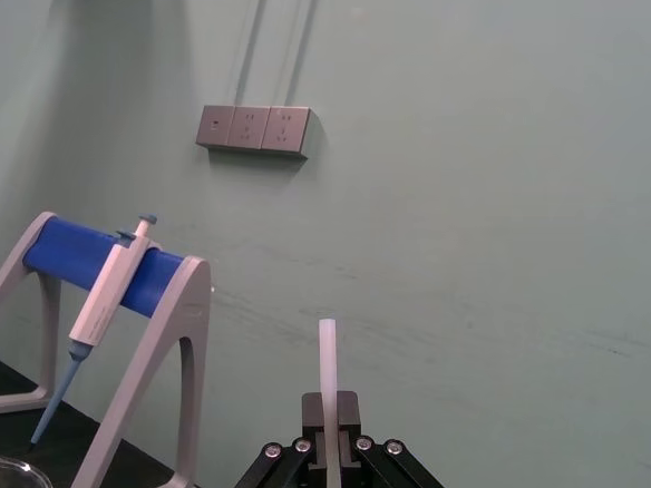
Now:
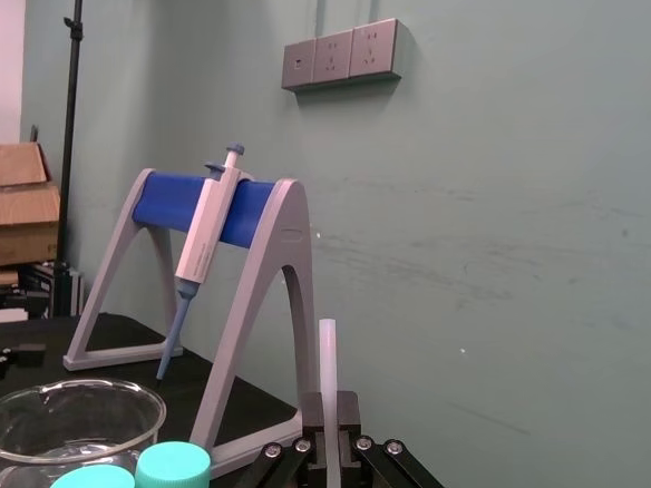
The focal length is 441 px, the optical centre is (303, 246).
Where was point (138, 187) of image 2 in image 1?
[35, 230]
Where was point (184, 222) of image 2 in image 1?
[83, 278]
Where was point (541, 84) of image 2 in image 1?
[419, 191]
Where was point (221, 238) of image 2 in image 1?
[121, 303]
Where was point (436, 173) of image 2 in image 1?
[328, 249]
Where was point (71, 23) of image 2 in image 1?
out of view
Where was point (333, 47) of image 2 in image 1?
[250, 118]
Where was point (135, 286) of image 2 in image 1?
out of view
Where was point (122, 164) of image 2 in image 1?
[6, 179]
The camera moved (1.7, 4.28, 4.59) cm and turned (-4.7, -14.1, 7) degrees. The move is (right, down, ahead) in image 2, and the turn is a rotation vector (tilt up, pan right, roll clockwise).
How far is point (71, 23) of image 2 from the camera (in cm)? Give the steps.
In image 1: out of view, so can't triangulate
Depth by eye ≈ 101.1 cm
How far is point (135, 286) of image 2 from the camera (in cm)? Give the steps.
In image 1: out of view, so can't triangulate
Depth by eye ≈ 144.6 cm
